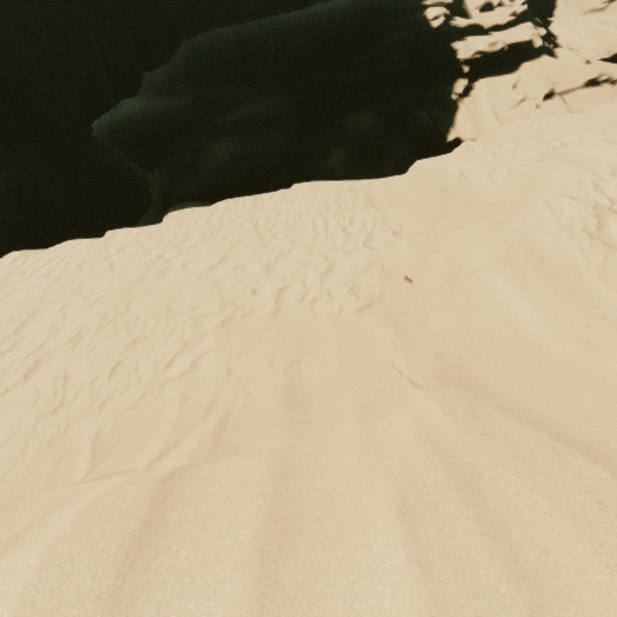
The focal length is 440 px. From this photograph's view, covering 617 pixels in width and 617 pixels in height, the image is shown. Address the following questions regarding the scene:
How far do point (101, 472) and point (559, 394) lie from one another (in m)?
3.89

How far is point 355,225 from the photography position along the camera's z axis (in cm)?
965

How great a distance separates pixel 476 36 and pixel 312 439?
18.8 m

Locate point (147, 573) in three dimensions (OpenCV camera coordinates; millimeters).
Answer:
(-744, 1205, 2140)

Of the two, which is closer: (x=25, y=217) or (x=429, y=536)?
(x=429, y=536)

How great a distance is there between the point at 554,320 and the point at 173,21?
822 inches

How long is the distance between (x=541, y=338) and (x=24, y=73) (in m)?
23.1

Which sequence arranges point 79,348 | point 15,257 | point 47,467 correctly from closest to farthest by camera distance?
1. point 47,467
2. point 79,348
3. point 15,257

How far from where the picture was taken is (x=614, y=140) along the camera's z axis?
6615 mm

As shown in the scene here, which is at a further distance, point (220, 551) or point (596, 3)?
point (596, 3)

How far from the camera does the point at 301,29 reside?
1722cm

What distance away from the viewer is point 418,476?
7.87 ft

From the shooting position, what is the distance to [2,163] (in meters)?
19.3

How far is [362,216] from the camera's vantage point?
9.96 metres

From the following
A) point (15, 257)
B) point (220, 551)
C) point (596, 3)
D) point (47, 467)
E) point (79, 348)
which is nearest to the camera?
point (220, 551)

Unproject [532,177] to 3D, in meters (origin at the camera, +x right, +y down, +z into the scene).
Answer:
(2.84, -1.68, 5.51)

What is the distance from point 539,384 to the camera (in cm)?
315

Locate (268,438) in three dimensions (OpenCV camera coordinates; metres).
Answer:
(-0.37, 1.18, 4.22)

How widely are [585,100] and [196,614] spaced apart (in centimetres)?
2001

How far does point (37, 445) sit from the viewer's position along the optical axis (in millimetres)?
5512

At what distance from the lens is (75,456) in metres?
5.26

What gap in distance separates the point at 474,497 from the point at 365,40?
1951cm

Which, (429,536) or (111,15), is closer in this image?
(429,536)
